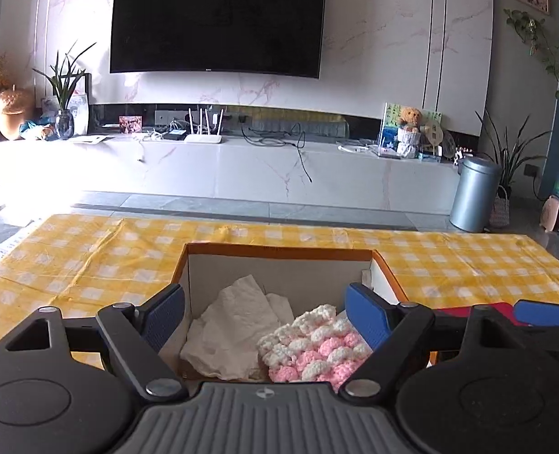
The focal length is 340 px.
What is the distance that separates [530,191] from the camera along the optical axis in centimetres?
210.9

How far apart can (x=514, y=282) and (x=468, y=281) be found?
0.362 ft

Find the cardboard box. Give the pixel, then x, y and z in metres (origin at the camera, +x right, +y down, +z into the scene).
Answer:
(281, 253), at (0.002, 0.027, 0.358)

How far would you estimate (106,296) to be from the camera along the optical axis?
1.352ft

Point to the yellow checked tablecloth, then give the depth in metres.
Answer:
(81, 264), 0.469 metres

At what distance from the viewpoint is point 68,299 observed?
39.2 cm

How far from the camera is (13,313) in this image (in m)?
0.341

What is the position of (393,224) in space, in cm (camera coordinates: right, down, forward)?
(59.0, -1.1, 170.2)

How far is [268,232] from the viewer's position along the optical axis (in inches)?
24.84

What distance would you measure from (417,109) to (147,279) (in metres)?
1.831

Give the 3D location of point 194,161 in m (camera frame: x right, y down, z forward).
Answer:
(-0.443, -0.337, 1.707)

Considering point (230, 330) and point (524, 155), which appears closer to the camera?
point (230, 330)

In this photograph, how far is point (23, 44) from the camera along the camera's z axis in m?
1.516

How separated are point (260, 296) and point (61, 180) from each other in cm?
186.7

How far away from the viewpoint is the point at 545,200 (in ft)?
6.907

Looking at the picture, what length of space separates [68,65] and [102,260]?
1781 millimetres

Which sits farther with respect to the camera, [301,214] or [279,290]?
[301,214]

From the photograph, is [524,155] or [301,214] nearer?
[301,214]

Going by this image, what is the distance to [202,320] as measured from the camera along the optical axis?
14.71 inches
